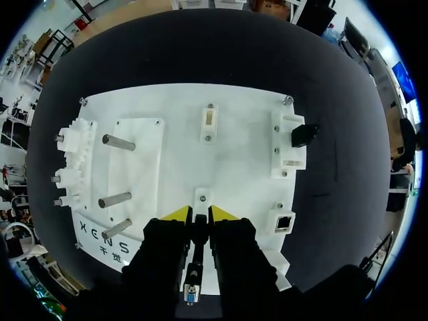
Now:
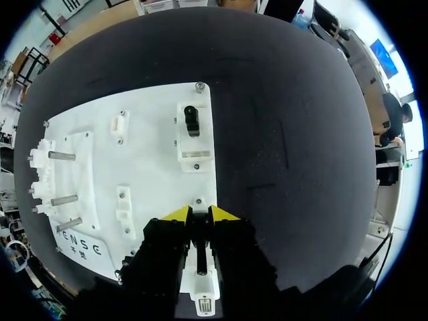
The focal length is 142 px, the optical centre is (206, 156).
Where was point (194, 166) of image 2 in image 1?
[282, 173]
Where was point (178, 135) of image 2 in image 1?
[281, 144]
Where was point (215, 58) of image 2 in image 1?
[290, 73]
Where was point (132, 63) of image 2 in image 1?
[209, 56]
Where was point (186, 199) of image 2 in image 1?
[268, 204]
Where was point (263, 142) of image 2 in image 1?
[325, 157]
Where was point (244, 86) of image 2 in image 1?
[314, 105]
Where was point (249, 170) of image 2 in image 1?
[315, 180]
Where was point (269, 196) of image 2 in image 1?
[323, 204]
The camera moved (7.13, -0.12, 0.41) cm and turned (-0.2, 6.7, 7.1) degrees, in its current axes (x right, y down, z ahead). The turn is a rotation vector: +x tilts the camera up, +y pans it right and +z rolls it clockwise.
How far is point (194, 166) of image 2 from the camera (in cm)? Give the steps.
Same point in image 1: (282, 173)
Lens distortion: too large to triangulate
Depth by eye ≈ 12.6 cm
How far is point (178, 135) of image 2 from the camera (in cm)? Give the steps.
Same point in image 1: (281, 144)
Lens distortion: too large to triangulate
Depth by eye ≈ 11.1 cm
